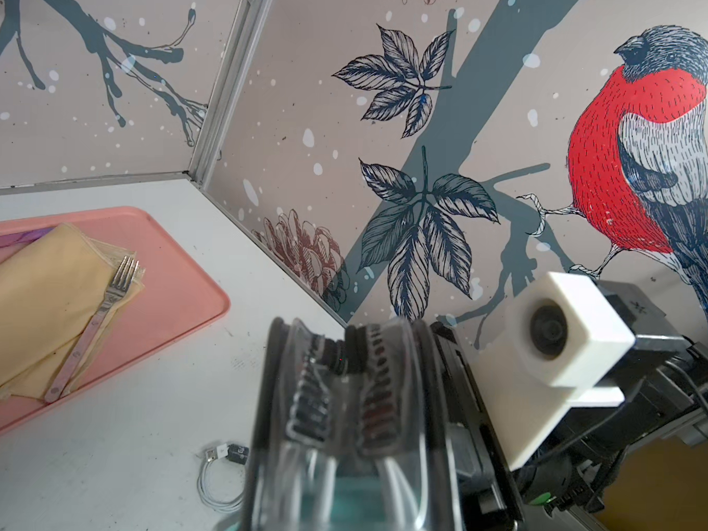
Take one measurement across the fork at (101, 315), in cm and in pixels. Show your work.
Actual size ≈ 21.6 cm
Opposite edges: (52, 402), (135, 257)
Size in pixels = √((135 − 52)² + (402 − 257)²) = 167 px
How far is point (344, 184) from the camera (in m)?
0.732
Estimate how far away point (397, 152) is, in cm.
66.5
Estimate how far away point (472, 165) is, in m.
0.614
